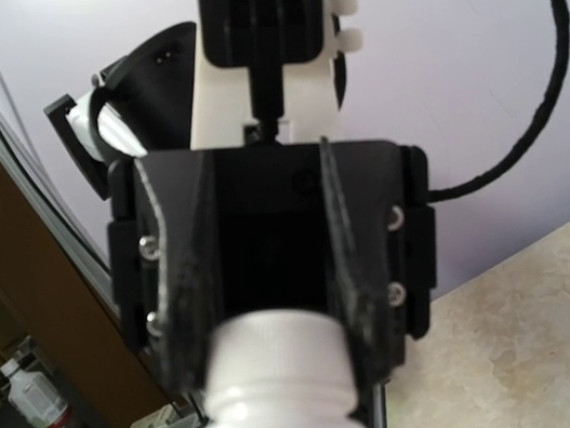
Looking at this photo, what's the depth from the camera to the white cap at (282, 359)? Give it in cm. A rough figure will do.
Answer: 8
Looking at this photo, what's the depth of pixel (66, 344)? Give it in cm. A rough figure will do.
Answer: 149
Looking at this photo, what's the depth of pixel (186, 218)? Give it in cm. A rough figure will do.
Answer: 11
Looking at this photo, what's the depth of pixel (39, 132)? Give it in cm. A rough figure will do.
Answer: 73
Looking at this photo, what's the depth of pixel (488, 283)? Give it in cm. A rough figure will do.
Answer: 64
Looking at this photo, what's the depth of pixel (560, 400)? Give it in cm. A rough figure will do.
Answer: 41
